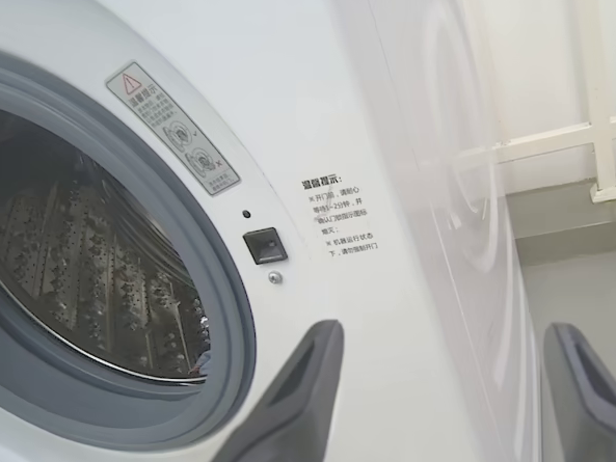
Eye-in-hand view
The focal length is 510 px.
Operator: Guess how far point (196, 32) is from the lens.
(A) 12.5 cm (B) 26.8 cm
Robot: B
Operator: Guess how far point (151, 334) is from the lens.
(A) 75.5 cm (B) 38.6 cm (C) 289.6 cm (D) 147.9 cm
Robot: A
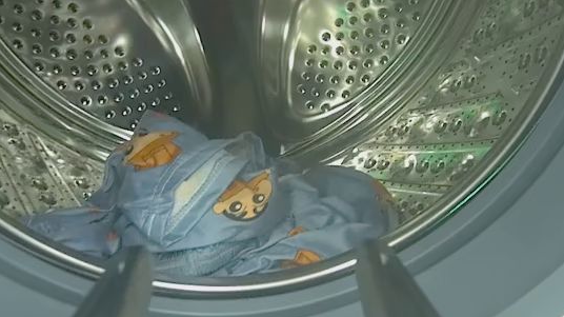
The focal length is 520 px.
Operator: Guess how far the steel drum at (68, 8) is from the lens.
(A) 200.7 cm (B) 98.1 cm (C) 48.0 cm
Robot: C
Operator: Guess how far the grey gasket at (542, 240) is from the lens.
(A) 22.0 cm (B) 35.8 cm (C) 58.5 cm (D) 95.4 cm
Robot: A
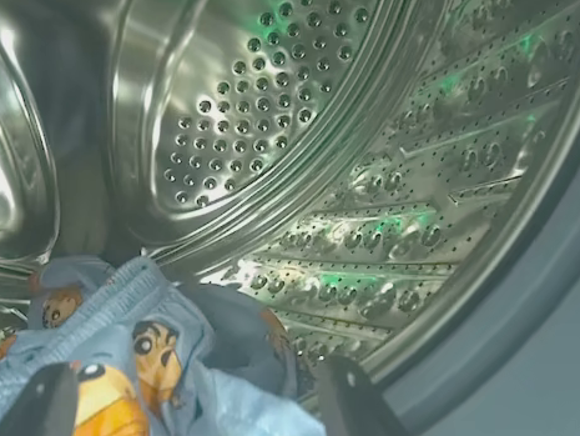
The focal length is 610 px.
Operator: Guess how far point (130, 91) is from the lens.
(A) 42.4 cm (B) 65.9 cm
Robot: A
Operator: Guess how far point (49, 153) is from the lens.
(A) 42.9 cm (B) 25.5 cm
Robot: A
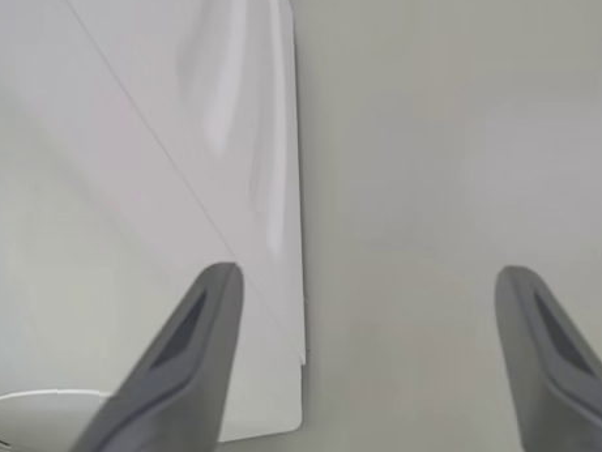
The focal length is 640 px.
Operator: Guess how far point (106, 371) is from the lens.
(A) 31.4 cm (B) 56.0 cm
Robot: A
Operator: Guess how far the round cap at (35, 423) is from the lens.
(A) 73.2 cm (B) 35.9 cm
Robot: B
